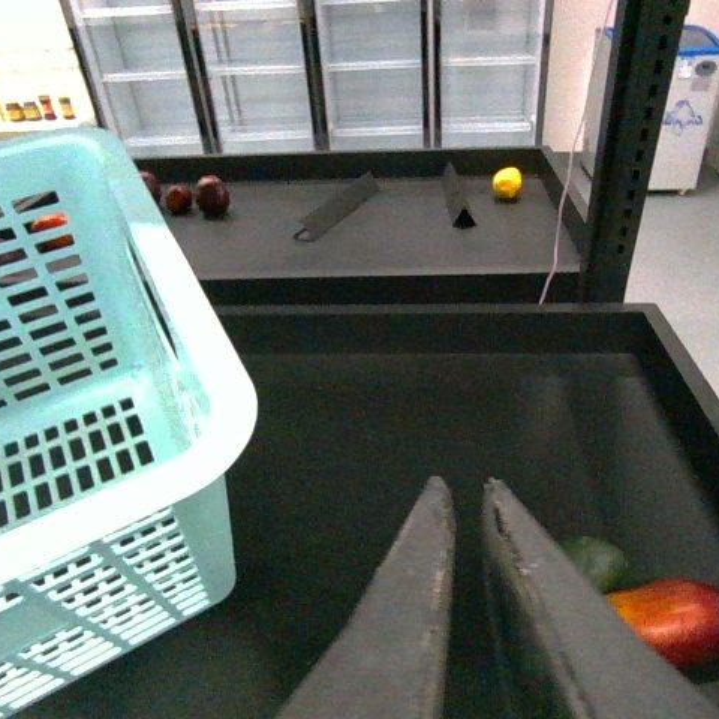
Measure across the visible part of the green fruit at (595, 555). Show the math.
Real size ≈ 5.0 cm
Opposite edges: (577, 537), (620, 580)
Size in the image = √((620 - 577)² + (580 - 537)²) = 61 px
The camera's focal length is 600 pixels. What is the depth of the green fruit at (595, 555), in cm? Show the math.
Depth = focal length × real size / size in the image = 600 × 5.0 / 61 = 49.2 cm
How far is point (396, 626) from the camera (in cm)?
6.6
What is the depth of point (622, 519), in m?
0.607
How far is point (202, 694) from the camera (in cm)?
46.2
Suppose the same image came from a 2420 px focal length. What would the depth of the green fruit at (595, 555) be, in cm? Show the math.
Depth = focal length × real size / size in the image = 2420 × 5.0 / 61 = 198.4 cm
